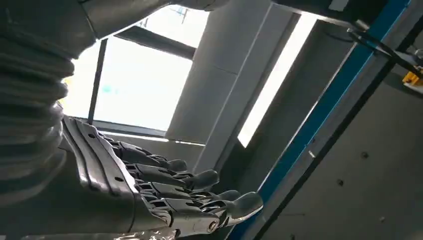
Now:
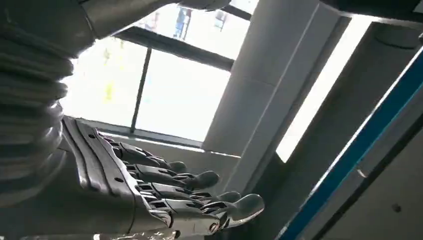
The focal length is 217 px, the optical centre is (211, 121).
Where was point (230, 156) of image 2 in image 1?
[195, 144]
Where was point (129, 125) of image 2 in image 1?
[86, 117]
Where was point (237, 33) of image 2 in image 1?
[198, 21]
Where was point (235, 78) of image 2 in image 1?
[197, 67]
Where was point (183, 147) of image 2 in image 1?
[146, 138]
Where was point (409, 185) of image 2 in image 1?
[349, 162]
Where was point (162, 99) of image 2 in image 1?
[122, 88]
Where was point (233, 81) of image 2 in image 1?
[195, 70]
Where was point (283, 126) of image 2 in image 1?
[244, 113]
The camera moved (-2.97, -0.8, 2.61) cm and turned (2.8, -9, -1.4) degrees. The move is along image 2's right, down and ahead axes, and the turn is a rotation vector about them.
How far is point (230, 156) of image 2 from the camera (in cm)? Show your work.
In image 1: (195, 144)
Lens distortion: small
Without the rotation = (195, 144) rotated by (-2.8, 9, 1.4) degrees = (228, 155)
Shift in x = 228 - 230 = -2 px, too small to triangulate
Depth by eye ≈ 336.4 cm
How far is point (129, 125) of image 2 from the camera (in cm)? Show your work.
In image 1: (86, 117)
Lens distortion: small
Without the rotation = (86, 117) rotated by (-2.8, 9, 1.4) degrees = (128, 125)
Shift in x = 128 - 129 = -1 px, too small to triangulate
Depth by eye ≈ 305.0 cm
